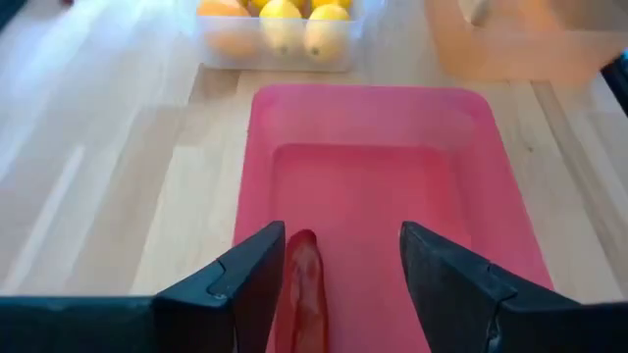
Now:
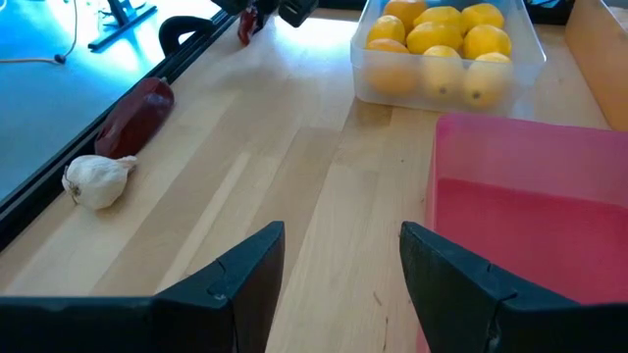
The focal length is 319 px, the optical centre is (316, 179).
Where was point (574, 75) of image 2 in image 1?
[413, 18]
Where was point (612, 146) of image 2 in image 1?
[414, 101]
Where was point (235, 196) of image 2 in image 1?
[71, 198]
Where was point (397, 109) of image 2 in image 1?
[244, 73]
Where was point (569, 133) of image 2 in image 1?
[378, 93]
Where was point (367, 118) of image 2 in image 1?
[212, 87]
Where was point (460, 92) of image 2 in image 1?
[301, 50]
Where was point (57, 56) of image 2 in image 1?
out of view
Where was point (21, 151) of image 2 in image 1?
out of view
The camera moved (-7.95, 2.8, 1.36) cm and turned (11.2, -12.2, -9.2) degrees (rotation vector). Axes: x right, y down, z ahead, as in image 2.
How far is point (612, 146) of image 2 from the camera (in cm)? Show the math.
Match in image 1: (414, 101)
Lens distortion: small
Corrected for the turn = (414, 101) rotated by (-11.2, 12.2, 9.2) degrees = (499, 184)
Parallax in x = 499 − 612 = -113 px
Pixels from centre = 499 − 316 = 183 px
Depth = (focal length × move right − pixels from centre × move ahead) / parallax = (319 × (-7.95) − 183 × 1.36) / (-113) = (-2536.05 − 248.88) / (-113) = -2784.93 / (-113) = 24.6 cm
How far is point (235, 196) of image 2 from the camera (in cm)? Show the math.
Match in image 1: (71, 198)
Lens distortion: small
Corrected for the turn = (71, 198) rotated by (-11.2, 12.2, 9.2) degrees = (157, 225)
Parallax in x = 157 − 235 = -78 px
Pixels from centre = 157 − 316 = -159 px
Depth = (focal length × move right − pixels from centre × move ahead) / parallax = (319 × (-7.95) − (-159) × 1.36) / (-78) = (-2536.05 − (-216.24)) / (-78) = -2319.81 / (-78) = 29.7 cm
